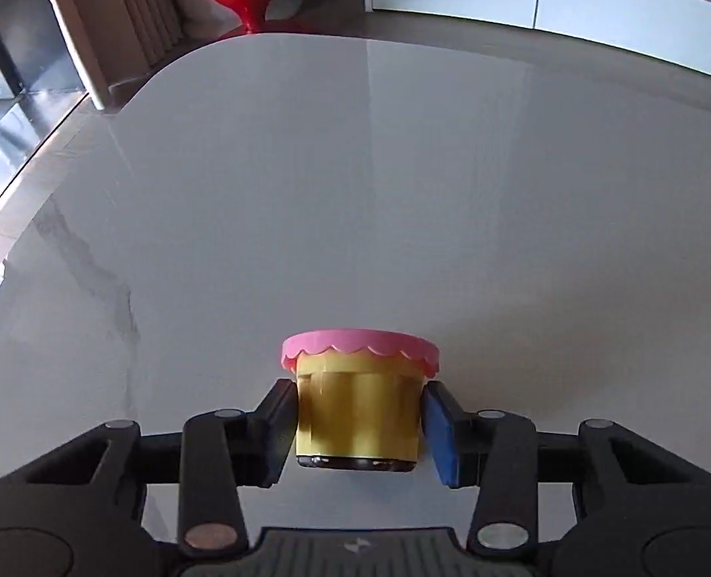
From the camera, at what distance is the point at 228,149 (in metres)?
0.251

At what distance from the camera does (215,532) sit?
5.8cm

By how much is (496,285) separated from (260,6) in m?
0.969

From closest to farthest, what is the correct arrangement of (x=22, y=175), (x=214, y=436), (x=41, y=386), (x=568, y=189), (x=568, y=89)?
(x=214, y=436) → (x=41, y=386) → (x=568, y=189) → (x=568, y=89) → (x=22, y=175)

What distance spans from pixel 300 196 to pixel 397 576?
0.196m

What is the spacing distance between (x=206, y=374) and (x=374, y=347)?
0.290 feet

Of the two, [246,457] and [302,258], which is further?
[302,258]

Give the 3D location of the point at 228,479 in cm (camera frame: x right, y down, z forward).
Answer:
(-2.0, 3.1, 7.3)

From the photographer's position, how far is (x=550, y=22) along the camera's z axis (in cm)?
103.3

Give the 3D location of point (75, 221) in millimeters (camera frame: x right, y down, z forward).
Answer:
(-149, -35, 231)

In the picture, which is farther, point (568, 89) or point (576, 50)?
point (576, 50)

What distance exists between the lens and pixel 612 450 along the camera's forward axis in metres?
0.080

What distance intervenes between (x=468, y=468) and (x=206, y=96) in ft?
0.886

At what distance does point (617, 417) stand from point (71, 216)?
0.275 m

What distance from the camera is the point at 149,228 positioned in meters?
0.223

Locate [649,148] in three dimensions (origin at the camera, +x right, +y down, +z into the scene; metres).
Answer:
(0.169, -0.079, 0.239)

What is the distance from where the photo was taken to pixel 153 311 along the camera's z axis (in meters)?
0.197

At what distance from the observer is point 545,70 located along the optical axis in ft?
0.925

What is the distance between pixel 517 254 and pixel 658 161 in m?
0.119

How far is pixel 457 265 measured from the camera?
20.1 cm

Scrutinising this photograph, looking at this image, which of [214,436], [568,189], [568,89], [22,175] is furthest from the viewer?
[22,175]

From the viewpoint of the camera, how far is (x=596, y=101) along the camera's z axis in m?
0.263

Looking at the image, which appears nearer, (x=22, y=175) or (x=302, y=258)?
(x=302, y=258)
